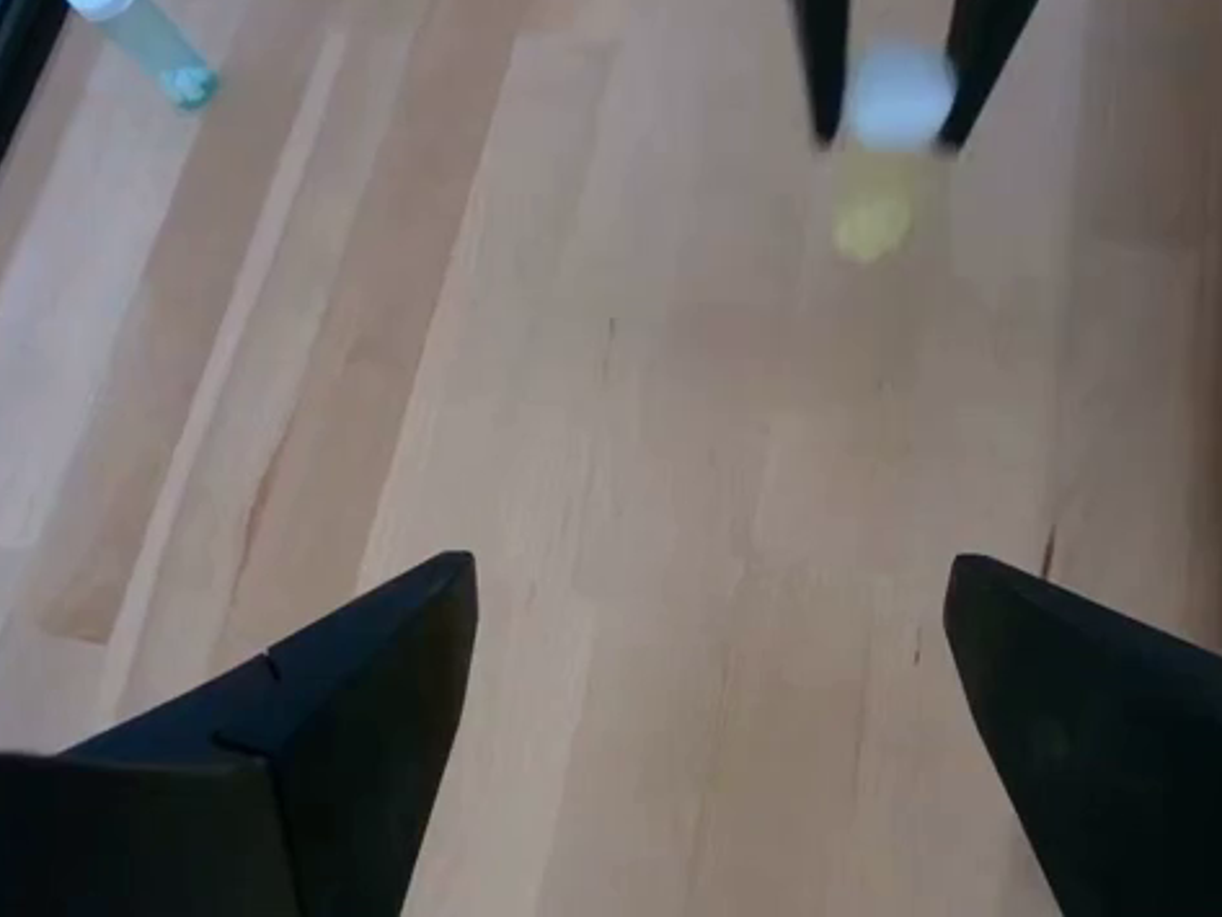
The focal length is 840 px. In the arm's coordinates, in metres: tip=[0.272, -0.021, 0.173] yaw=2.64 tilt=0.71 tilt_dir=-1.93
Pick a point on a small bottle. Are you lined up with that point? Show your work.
Small bottle: pixel (135, 27)
Where the gripper would land if lowered vertically: (730, 702)
Error right in the picture ≈ -0.235 m
Error up in the picture ≈ 0.270 m
Picture right, in the arm's axes = (cos(yaw), sin(yaw)) = (cos(2.64), sin(2.64)) = (-0.877, 0.481)
Picture up, in the arm's axes = (-sin(yaw), cos(yaw)) = (-0.481, -0.877)
Move = error right * picture right + error up * picture up = -0.235 * (-0.877, 0.481) + 0.270 * (-0.481, -0.877) = (0.076, -0.350) m
Target = tip + move = (0.272, -0.021) + (0.076, -0.350) = (0.348, -0.371) m
Distance to move = sqrt(0.076^2 + (-0.350)^2) = 0.358 m
Lined up (within 0.02 m)? 0.358 >= 0.02, so no
